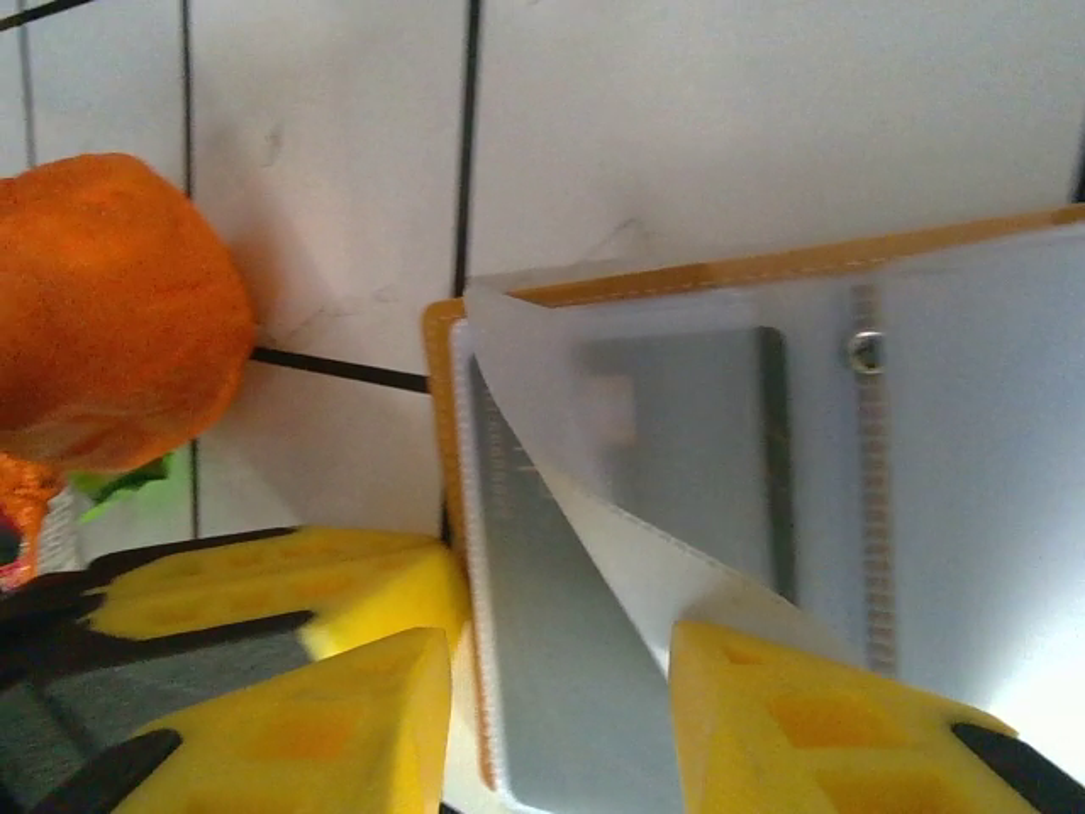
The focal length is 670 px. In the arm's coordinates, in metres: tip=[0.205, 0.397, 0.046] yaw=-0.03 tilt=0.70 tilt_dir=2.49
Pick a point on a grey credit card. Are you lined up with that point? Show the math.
Grey credit card: pixel (578, 662)
Going straight down, the gripper lands at: (622, 617)
Offset right in the image ~ -0.010 m
Offset up in the image ~ -0.010 m
Image right, in the arm's axes = (cos(yaw), sin(yaw)) = (cos(-0.03), sin(-0.03)) = (1.000, -0.030)
Image up, in the arm's axes = (-sin(yaw), cos(yaw)) = (0.030, 1.000)
Move = offset right * image right + offset up * image up = -0.010 * (1.000, -0.030) + (-0.010) * (0.030, 1.000) = (-0.010, -0.010) m
Goal = tip + move = (0.205, 0.397) + (-0.010, -0.010) = (0.195, 0.387) m
Distance to move = sqrt((-0.010)**2 + (-0.010)**2) = 0.014 m
Lined up (within 0.02 m)? 0.014 < 0.02, so yes
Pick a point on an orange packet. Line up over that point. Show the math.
Orange packet: pixel (111, 316)
Going straight down, the gripper lands at: (622, 617)
Offset right in the image ~ -0.094 m
Offset up in the image ~ 0.052 m
Image right, in the arm's axes = (cos(yaw), sin(yaw)) = (cos(-0.03), sin(-0.03)) = (1.000, -0.030)
Image up, in the arm's axes = (-sin(yaw), cos(yaw)) = (0.030, 1.000)
Move = offset right * image right + offset up * image up = -0.094 * (1.000, -0.030) + 0.052 * (0.030, 1.000) = (-0.092, 0.055) m
Goal = tip + move = (0.205, 0.397) + (-0.092, 0.055) = (0.113, 0.452) m
Distance to move = sqrt((-0.092)**2 + 0.055**2) = 0.107 m
Lined up before moving (within 0.02 m)? 0.107 >= 0.02, so no
